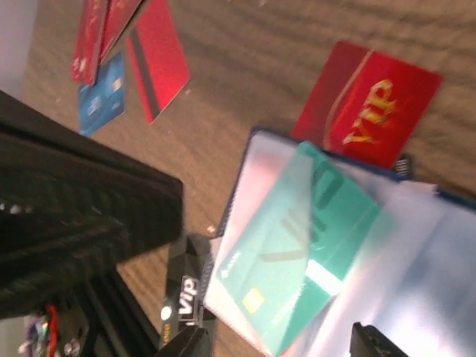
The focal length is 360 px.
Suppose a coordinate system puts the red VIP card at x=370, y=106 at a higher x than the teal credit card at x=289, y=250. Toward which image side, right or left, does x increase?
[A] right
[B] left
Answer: A
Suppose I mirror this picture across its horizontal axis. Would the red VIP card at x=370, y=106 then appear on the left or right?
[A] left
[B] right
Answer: B
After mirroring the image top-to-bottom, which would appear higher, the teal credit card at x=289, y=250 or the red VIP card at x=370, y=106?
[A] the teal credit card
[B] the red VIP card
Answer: A
